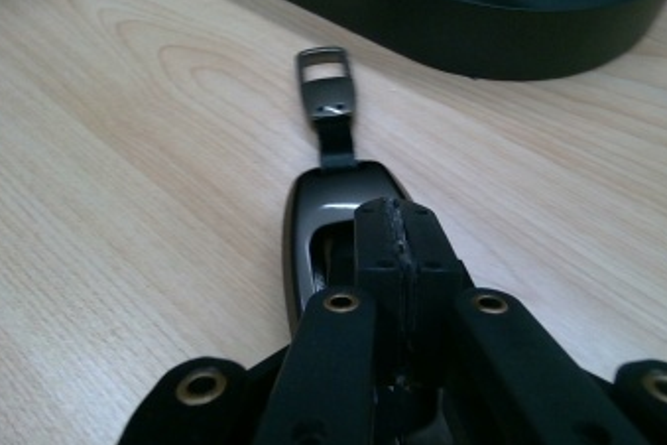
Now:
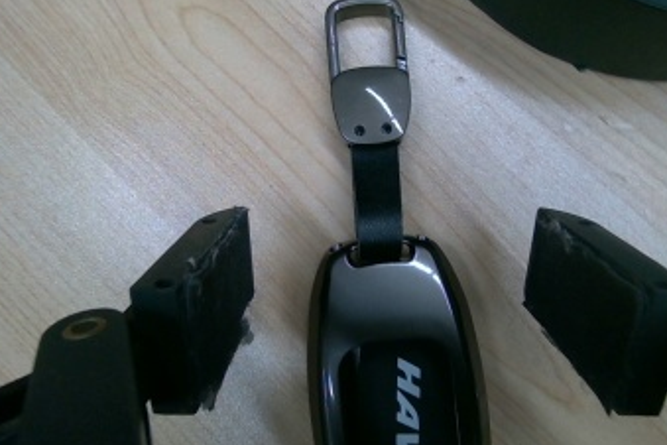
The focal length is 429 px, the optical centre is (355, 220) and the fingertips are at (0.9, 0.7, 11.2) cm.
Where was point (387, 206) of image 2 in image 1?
[343, 149]
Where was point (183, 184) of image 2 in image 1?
[186, 167]
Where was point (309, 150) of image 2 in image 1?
[286, 139]
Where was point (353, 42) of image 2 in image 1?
[314, 76]
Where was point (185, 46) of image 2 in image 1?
[194, 88]
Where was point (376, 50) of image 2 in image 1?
[331, 75]
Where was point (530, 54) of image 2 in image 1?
[437, 74]
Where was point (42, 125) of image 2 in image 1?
[77, 140]
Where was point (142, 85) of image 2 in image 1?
[159, 111]
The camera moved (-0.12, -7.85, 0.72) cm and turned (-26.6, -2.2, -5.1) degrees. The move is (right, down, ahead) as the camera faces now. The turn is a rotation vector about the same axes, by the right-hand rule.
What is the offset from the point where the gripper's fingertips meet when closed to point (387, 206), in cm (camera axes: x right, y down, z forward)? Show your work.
Same point in image 1: (343, 149)
Lens distortion: small
Corrected for the turn = (343, 149) rotated by (26.6, 2.2, 5.1) degrees = (377, -92)
Disparity in y = -92 - 206 = -298 px
Pixels from centre = -92 - 220 = -312 px
Depth = (focal length · move down - pixels from centre · move ahead) / disparity = (429 · (-7.85) - (-312) · 0.72) / (-298) = (-3367.65 - (-224.64)) / (-298) = -3143.01 / (-298) = 10.5 cm
Right of the camera = (x - centre x) · depth / focal length = (387 - 355) · 10.5 / 429 = 0.8 cm
Down from the camera = (y - centre y) · depth / focal length = (206 - 220) · 10.5 / 429 = -0.3 cm
Offset = (right, down, depth) - fingertips = (0.8, -0.3, 10.5) - (0.9, 0.7, 11.2) = (-0.1, -1.0, -0.7) cm
Between the fingers? maybe
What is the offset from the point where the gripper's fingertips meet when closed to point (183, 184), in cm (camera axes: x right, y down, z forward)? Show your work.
Same point in image 1: (186, 167)
Lens distortion: small
Corrected for the turn = (186, 167) rotated by (26.6, 2.2, 5.1) degrees = (190, -81)
Disparity in y = -81 - 184 = -265 px
Pixels from centre = -81 - 220 = -301 px
Depth = (focal length · move down - pixels from centre · move ahead) / disparity = (429 · (-7.85) - (-301) · 0.72) / (-265) = (-3367.65 - (-216.72)) / (-265) = -3150.93 / (-265) = 11.9 cm
Right of the camera = (x - centre x) · depth / focal length = (183 - 355) · 11.9 / 429 = -4.8 cm
Down from the camera = (y - centre y) · depth / focal length = (184 - 220) · 11.9 / 429 = -1.0 cm
Offset = (right, down, depth) - fingertips = (-4.8, -1.0, 11.9) - (0.9, 0.7, 11.2) = (-5.7, -1.7, 0.7) cm
Between the fingers? no
